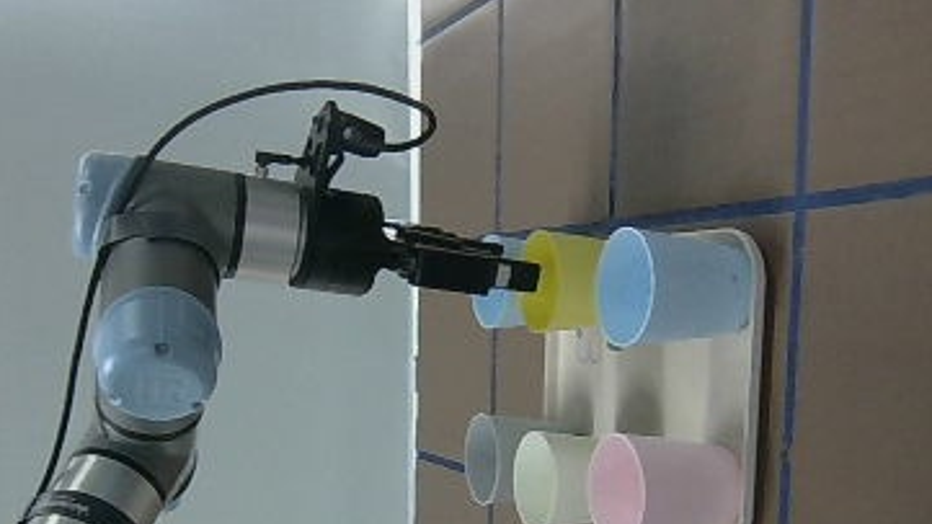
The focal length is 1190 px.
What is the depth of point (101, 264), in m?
0.760
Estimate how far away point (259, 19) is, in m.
2.197
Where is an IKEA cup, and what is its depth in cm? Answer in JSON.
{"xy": [657, 489], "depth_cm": 75.9}
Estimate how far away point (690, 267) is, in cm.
74.8
